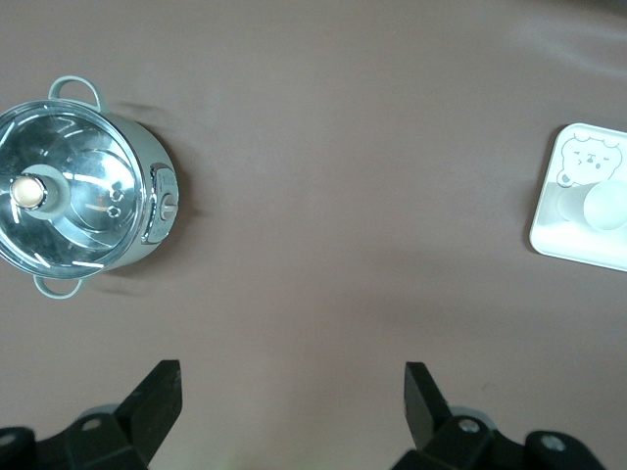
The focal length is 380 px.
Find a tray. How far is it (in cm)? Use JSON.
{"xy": [573, 241], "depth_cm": 64.3}
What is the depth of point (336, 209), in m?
0.643
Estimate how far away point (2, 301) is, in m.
0.666
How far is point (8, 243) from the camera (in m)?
0.516
